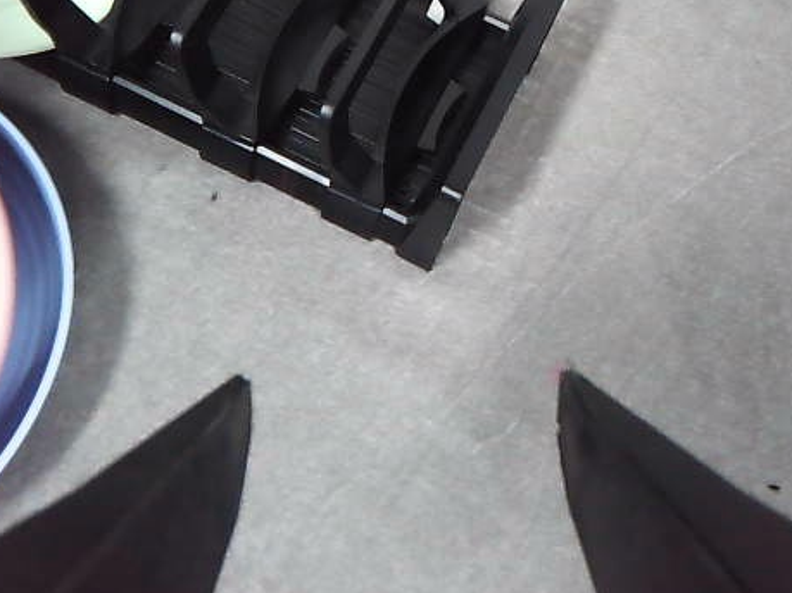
Vertical misalignment, gripper frame, to the black rack seen at (304, 76): how much and which way (centimeters)?
up 0.7
Is the black rack seen at (304, 76) further left than the gripper is?
Yep.
find the forward offset of the black rack seen at (304, 76) from the fingertips along the approach axis
(in centimeters) Digits only.
22.4
